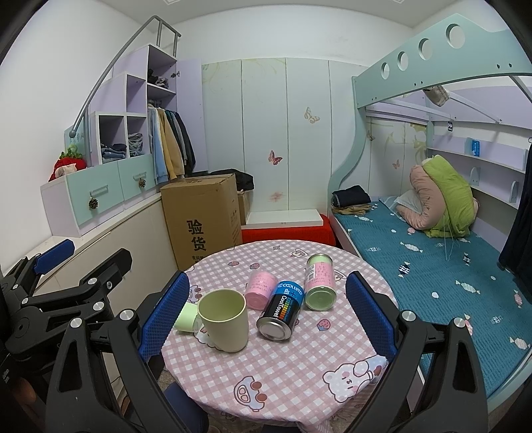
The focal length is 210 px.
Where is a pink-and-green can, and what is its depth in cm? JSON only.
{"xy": [319, 282], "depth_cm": 39.3}
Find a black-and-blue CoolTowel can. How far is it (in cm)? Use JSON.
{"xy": [282, 309], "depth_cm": 33.7}
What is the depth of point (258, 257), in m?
0.62
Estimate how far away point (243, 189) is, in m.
1.70
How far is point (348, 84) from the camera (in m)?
1.50
